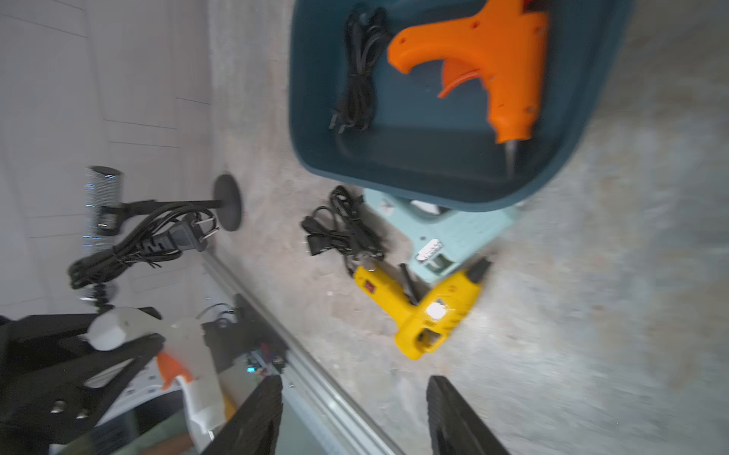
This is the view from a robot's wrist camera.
Q: the depth at pixel (x=98, y=24)?
A: 0.47m B: 1.65m C: 0.25m D: 0.88m
A: A
Q: How far apart, point to point, are pixel (x=474, y=325) and pixel (x=207, y=193)?
A: 0.70m B: 1.29m
A: A
Q: Depth of pixel (x=207, y=193) from the viewer?
A: 1.21m B: 0.69m
A: B
Q: how far away is pixel (x=368, y=433) from the camera in this shot
A: 0.37m B: 0.20m
A: A
Q: Camera distance of pixel (x=474, y=325)?
A: 0.42m B: 0.24m
A: B
Q: Need depth of pixel (x=80, y=328) from the camera.
A: 0.47m B: 0.22m C: 0.32m D: 0.68m
A: B
